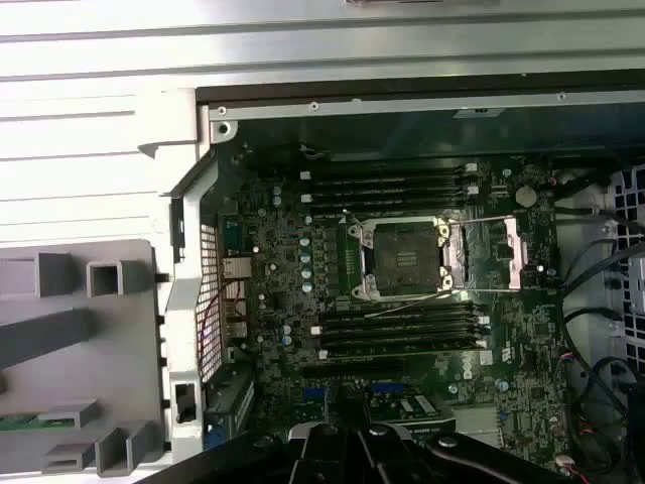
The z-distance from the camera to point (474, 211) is 0.368 m.
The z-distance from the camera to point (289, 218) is 0.363 m.
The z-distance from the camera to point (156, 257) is 0.380 m.
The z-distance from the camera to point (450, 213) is 0.365 m.
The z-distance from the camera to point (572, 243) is 0.382 m.
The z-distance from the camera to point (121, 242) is 0.375 m.
